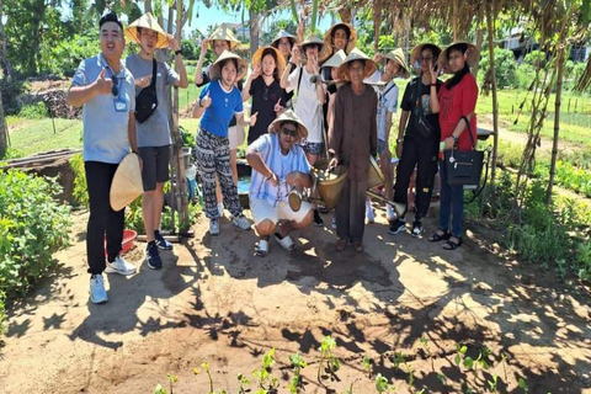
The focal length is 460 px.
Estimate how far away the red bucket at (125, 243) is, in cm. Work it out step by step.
Edge pixels: (104, 242), (135, 242)
Real size: about 29.4 cm
Size in pixels = 135 - 104 = 31 px
Distance = focal length * real size / size in pixels = 460 * 29.4 / 31 = 436.3 cm
